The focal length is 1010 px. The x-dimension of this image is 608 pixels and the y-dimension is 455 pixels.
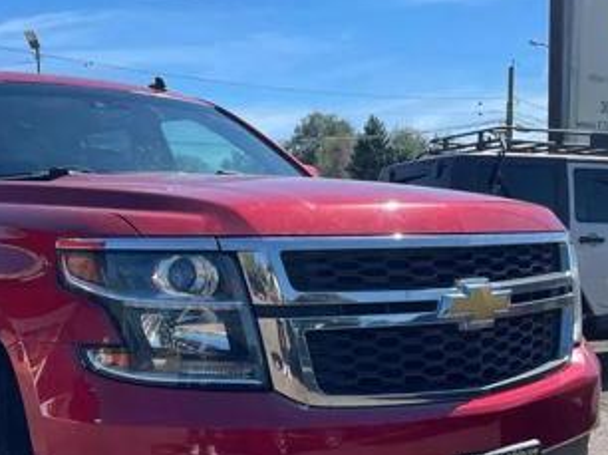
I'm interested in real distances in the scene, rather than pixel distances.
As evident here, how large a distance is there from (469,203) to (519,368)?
545 millimetres

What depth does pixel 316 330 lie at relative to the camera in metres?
2.69

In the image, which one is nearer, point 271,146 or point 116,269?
point 116,269

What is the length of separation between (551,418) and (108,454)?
1.45 metres

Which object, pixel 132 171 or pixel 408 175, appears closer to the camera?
pixel 132 171

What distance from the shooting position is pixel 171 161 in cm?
423

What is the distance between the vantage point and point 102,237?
2.66 m

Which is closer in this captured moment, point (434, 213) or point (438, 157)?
point (434, 213)

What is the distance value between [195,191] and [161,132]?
153 centimetres

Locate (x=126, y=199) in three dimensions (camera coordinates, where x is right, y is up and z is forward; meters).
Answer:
(-0.51, 0.08, 2.89)

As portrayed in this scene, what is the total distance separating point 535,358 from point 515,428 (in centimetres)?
37

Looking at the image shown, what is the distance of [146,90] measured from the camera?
188 inches

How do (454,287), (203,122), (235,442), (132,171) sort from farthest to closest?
(203,122), (132,171), (454,287), (235,442)

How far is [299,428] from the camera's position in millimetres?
2561

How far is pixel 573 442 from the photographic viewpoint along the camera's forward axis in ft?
11.0

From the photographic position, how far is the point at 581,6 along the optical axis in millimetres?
15573

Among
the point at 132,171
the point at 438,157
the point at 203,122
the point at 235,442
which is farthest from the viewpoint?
the point at 438,157

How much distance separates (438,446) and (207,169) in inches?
74.2

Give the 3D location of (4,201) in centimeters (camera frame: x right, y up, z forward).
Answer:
(-94, 8, 314)

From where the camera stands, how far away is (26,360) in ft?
8.79

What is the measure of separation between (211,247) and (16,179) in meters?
1.13

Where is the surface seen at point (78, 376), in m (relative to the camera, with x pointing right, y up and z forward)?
(-0.58, -0.38, 2.55)

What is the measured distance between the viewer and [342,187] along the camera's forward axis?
336 cm
